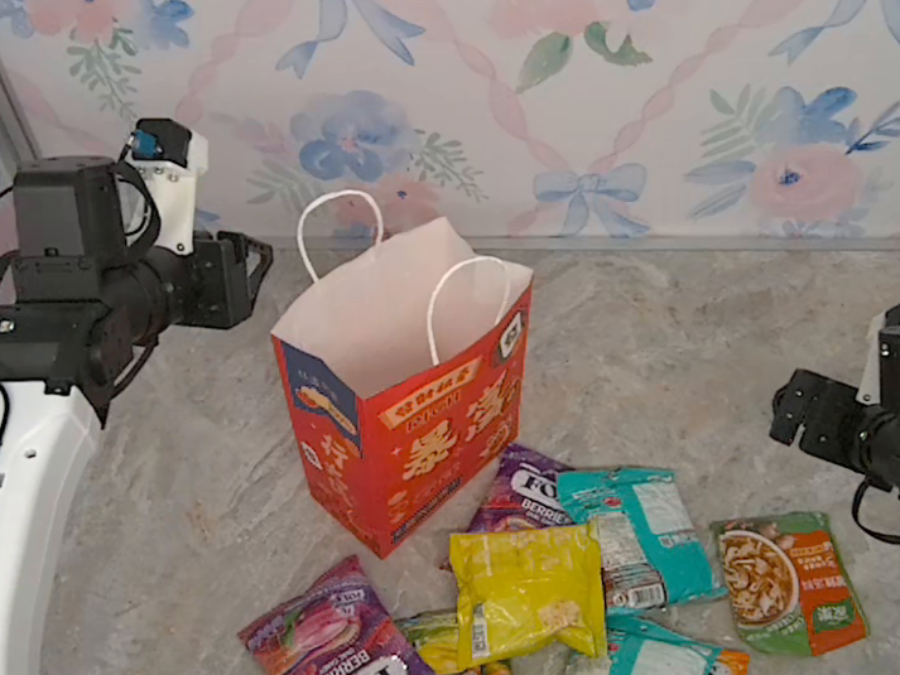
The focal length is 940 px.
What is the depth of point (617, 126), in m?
1.138
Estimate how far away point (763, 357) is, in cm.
112.7
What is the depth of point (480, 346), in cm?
78.8
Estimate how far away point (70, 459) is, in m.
0.504
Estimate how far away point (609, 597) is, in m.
0.884
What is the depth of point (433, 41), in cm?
105.2
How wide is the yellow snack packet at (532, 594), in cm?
14.1
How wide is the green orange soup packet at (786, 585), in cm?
12.7
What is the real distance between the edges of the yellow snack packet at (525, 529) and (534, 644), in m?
0.108
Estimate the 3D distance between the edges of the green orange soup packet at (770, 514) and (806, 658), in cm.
14.2
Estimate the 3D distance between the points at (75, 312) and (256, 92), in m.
0.631
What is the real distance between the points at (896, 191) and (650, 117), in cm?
35.1
